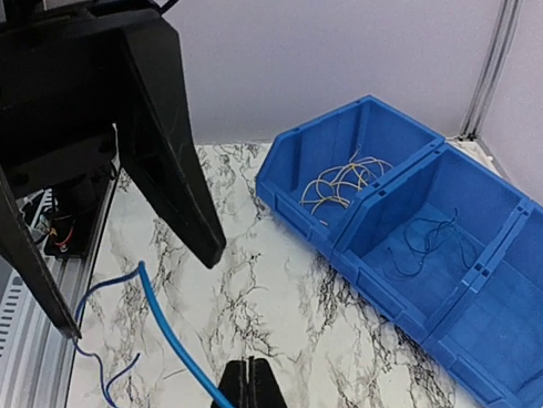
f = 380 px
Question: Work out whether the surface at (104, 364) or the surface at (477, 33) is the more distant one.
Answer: the surface at (477, 33)

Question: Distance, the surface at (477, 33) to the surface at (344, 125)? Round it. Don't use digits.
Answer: thirty-seven centimetres

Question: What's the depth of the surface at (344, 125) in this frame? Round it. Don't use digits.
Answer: fifty-eight centimetres

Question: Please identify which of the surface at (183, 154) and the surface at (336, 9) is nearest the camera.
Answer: the surface at (183, 154)

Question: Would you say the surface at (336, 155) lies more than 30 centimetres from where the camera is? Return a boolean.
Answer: true

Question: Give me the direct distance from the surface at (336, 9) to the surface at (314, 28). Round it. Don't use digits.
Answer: five centimetres

